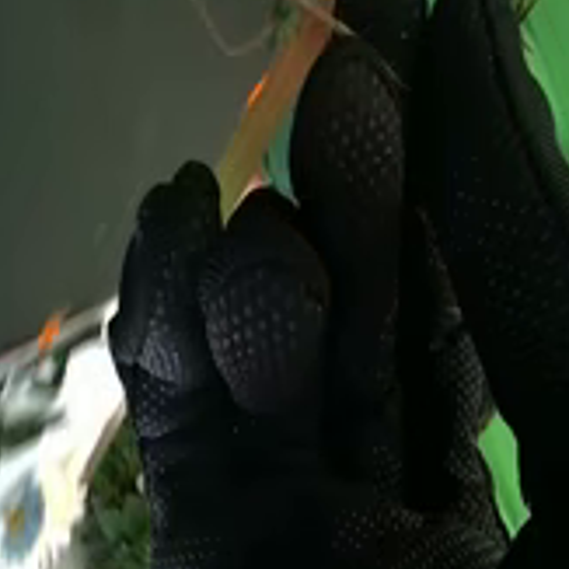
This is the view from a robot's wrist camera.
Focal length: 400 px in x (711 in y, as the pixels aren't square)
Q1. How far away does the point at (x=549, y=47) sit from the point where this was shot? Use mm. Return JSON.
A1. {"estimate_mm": 1102}

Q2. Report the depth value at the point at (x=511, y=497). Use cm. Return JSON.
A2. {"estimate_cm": 129.7}

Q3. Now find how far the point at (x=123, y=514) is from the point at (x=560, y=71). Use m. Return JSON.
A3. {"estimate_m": 2.848}

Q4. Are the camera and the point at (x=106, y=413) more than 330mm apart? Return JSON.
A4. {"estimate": true}

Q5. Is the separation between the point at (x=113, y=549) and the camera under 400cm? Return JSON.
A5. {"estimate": true}

